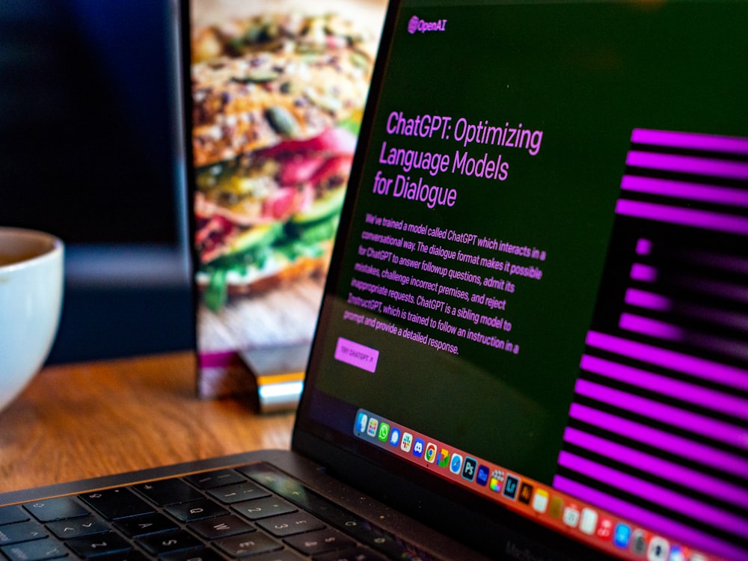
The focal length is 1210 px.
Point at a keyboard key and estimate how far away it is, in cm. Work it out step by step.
Pixel: (117, 503)
Opposite edges: (78, 497), (152, 508)
Apparent span = √((152 − 78)² + (508 − 497)²) = 75 px
Actual span ≈ 2.5 cm
Depth = focal length × actual span / apparent span = 1210 × 2.5 / 75 = 40.3 cm
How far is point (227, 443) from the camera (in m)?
0.484
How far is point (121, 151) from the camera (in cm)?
58.8
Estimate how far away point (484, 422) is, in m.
0.392
